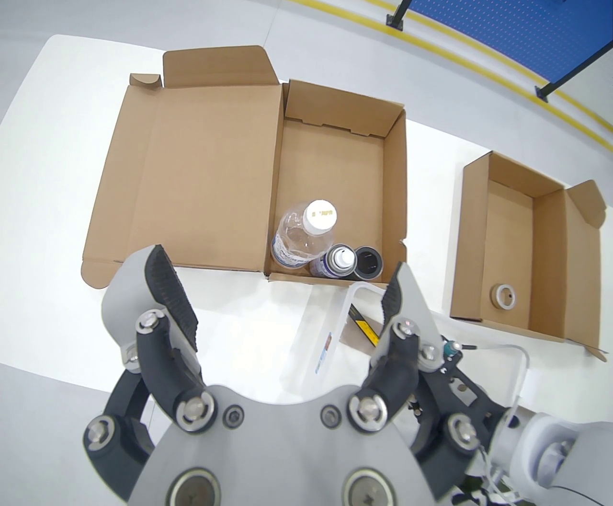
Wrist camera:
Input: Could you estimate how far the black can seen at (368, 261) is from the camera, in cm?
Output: Maybe 34.1cm.
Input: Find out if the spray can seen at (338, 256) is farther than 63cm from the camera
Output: no
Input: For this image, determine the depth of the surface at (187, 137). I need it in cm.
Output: I'd say 36.2cm.
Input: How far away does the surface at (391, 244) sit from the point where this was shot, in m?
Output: Somewhere near 0.399m.
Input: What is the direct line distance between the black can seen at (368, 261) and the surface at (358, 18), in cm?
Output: Roughly 218.2cm.
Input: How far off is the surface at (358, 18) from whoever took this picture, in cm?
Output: 157.1cm, roughly.
